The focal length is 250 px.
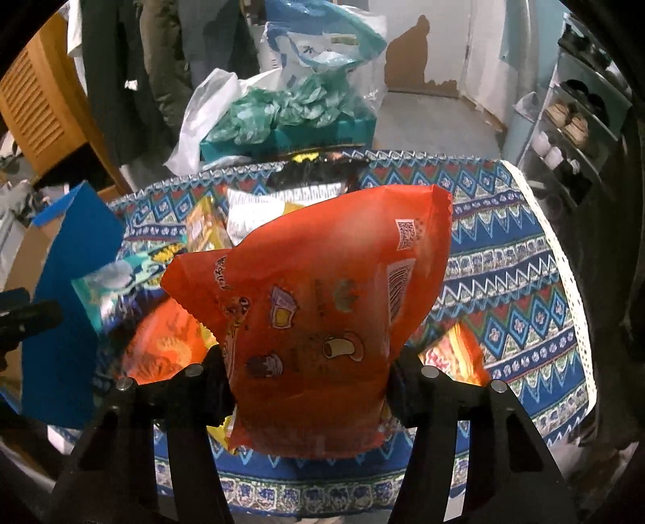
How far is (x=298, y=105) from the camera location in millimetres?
364

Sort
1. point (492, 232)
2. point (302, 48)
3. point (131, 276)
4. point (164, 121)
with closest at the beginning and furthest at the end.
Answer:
point (131, 276) < point (492, 232) < point (302, 48) < point (164, 121)

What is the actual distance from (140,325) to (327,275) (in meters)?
0.181

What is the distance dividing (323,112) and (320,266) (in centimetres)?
39.4

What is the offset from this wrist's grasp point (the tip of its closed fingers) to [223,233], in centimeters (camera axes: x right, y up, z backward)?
(-8.6, 6.2, -9.7)

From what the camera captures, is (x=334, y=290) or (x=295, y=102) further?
(x=295, y=102)

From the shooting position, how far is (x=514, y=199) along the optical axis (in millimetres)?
251

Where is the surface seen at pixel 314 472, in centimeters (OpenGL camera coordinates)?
(0.2, -16.9, -14.6)

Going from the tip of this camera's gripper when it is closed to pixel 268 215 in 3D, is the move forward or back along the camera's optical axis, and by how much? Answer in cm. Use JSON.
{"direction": "forward", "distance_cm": 10.9}

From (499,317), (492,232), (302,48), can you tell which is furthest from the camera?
(302,48)

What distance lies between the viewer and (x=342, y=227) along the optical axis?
7.0cm

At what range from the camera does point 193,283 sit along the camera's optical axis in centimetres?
8.1

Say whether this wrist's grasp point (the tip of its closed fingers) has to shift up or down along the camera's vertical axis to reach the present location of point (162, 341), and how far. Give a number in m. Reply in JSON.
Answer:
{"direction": "down", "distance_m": 0.029}

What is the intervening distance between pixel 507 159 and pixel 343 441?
136.3 cm

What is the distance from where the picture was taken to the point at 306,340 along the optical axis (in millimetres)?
77

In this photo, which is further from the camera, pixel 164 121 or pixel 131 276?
pixel 164 121

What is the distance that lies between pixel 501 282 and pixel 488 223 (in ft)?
0.260

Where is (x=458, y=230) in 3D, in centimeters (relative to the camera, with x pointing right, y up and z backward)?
(18.1, 3.7, -26.8)

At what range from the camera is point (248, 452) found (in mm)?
160

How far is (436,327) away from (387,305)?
183mm

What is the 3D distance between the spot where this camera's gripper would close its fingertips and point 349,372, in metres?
0.051

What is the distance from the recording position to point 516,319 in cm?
20.1

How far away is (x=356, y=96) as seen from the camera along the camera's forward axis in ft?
1.204

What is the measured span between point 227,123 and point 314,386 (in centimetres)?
45.7

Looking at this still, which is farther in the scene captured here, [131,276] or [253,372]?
[131,276]

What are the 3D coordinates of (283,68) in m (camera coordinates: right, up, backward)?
(-0.067, 0.449, -0.454)

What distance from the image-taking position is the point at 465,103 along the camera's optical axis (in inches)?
48.03
